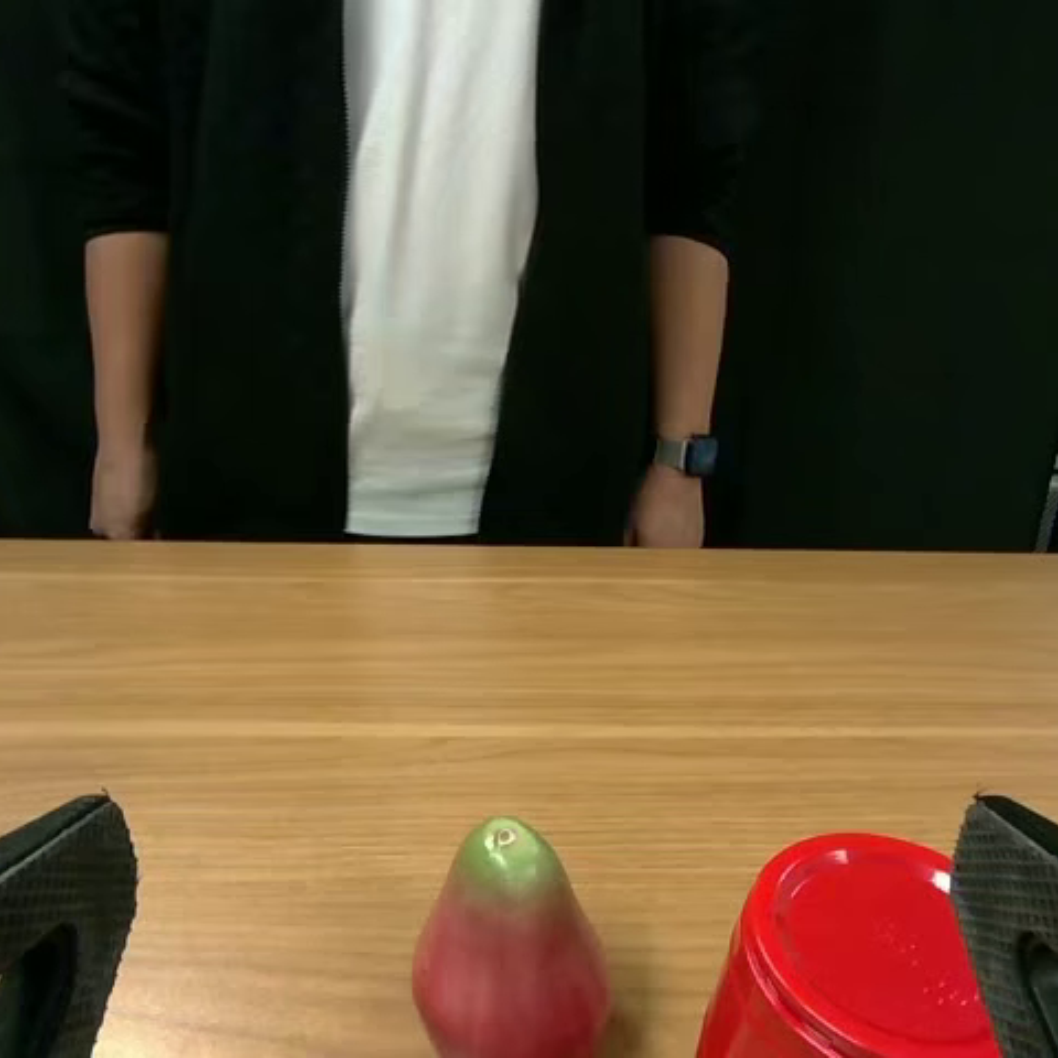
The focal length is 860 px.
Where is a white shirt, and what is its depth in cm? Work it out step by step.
Pixel: (444, 71)
Edge pixels: (345, 266), (521, 269)
Span in the image = √((521 - 345)² + (269 - 266)²) = 176 px
Real span ≈ 13.2 cm
Depth = focal length × real span / span in the image = 860 × 13.2 / 176 = 64.5 cm
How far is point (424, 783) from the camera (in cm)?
39.2
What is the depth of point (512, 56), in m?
0.597
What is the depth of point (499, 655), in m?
0.496
